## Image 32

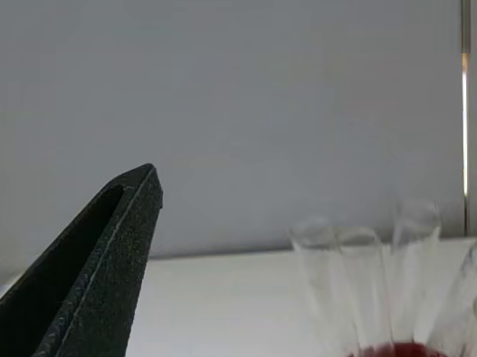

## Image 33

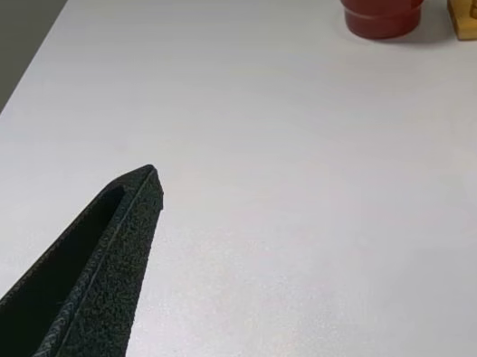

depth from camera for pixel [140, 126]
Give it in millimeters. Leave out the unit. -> 478
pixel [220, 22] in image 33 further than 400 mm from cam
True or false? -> true
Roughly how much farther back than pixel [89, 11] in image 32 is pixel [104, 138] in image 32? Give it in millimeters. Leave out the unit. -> 68
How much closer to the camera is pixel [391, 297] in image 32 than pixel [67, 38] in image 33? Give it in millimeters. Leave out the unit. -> 197
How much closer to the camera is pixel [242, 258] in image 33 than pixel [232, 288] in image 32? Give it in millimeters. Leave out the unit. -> 91
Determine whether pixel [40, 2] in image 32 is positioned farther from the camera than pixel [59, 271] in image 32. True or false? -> true
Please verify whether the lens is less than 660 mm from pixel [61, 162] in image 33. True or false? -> true
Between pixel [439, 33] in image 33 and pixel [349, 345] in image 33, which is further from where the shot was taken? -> pixel [439, 33] in image 33
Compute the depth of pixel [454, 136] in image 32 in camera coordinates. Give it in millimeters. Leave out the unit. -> 363
